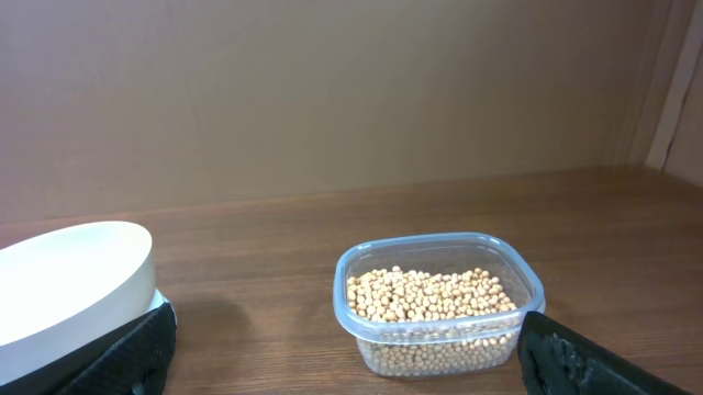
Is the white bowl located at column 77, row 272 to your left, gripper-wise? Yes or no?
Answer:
yes
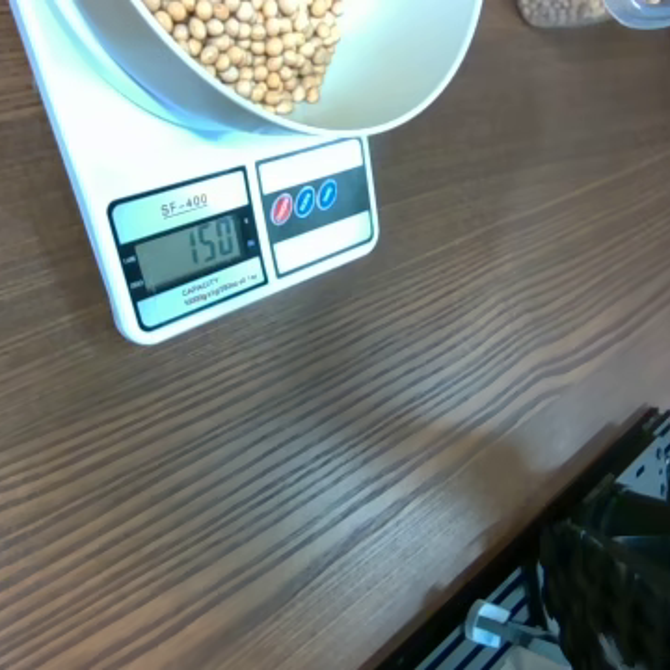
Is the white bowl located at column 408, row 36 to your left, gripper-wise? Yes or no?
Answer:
no
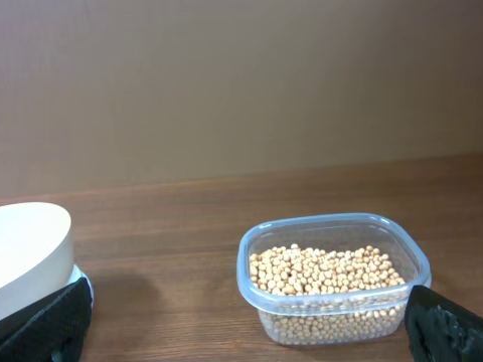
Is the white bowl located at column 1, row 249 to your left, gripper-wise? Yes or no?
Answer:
yes
